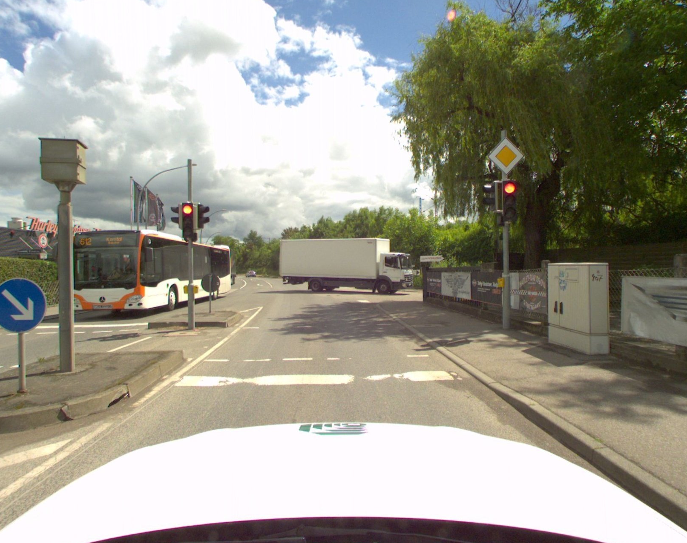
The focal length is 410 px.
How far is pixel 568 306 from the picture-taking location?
267 inches

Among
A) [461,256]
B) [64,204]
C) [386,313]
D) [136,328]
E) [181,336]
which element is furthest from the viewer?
[461,256]

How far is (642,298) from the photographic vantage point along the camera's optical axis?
5767mm

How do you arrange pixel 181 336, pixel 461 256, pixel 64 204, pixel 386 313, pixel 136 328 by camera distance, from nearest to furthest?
pixel 64 204 < pixel 181 336 < pixel 136 328 < pixel 386 313 < pixel 461 256

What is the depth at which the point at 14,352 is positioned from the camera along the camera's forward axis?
7850 millimetres

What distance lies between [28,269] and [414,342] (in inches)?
615

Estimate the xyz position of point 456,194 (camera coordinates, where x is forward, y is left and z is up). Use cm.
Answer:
(1992, -536, 363)

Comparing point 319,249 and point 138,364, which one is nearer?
point 138,364

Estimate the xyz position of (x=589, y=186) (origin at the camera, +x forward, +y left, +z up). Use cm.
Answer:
(1686, -974, 336)

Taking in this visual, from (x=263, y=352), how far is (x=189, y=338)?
239cm

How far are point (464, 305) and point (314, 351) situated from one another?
6563 mm

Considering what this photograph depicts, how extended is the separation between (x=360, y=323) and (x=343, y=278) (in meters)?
17.0

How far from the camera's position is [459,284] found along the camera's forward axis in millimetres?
13210

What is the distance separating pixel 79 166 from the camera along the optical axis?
17.7 feet

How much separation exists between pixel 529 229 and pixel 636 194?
15.9 feet

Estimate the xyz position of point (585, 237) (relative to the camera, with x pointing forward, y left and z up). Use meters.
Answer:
(20.69, -11.79, 1.65)

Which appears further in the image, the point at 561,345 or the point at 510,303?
the point at 510,303

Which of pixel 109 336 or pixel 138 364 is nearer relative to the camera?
pixel 138 364

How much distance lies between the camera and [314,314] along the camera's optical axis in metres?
13.5

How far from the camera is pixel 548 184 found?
62.9 ft

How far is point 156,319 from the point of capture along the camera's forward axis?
12872mm

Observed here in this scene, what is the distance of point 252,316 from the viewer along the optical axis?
524 inches

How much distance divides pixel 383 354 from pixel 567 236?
17.6m
